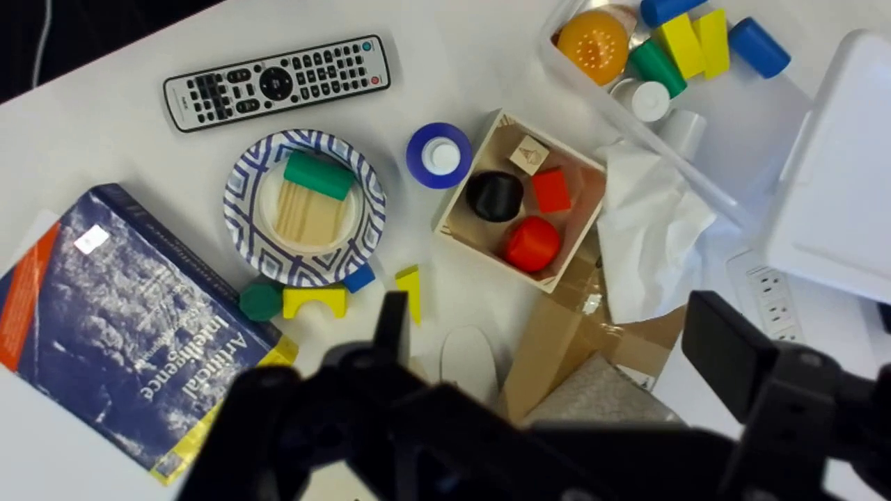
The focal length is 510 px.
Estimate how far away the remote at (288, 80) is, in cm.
47.4
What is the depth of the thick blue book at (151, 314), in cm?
47.2
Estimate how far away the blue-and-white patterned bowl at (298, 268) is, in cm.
47.9
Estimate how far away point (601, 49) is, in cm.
50.1
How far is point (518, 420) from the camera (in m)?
0.567
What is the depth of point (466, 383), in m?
0.587
